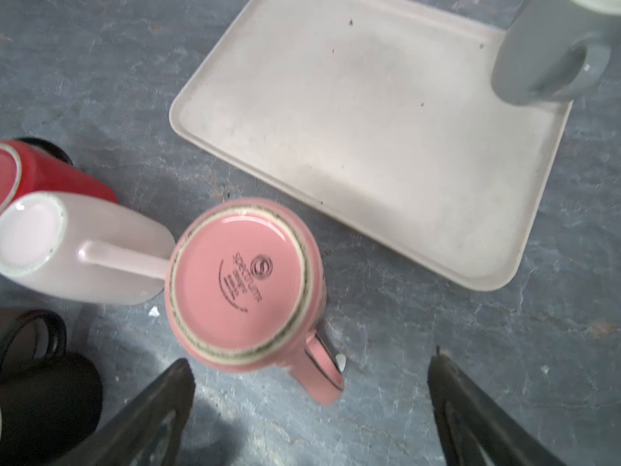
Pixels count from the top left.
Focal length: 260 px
1. Find the real distance, not the image one, between the spot at (487, 346) and the spot at (277, 157).
A. 6.1 cm
B. 25.4 cm
C. 12.5 cm
B
2. Is the spot at (487, 346) more distant from the camera than 42 cm?
A. Yes
B. No
B
3. Please tell me the depth of the spot at (374, 252) as seen from the camera.
A. 25.1 cm
B. 52.1 cm
C. 108.0 cm
A
4. Where along the depth axis is the spot at (610, 45), counting from the camera?
A. 18.8 cm
B. 9.1 cm
C. 79.8 cm
D. 38.8 cm
A
5. Estimate the distance from the camera to the spot at (209, 440).
A. 22.3 cm
B. 45.2 cm
A
6. Guess how far the spot at (287, 30) is from the lens.
A. 19.4 cm
B. 91.9 cm
C. 32.5 cm
D. 54.7 cm
C
7. Length of the straight line joining the spot at (209, 440) and the spot at (287, 30)?
A. 9.3 cm
B. 4.4 cm
C. 19.7 cm
D. 41.8 cm
D
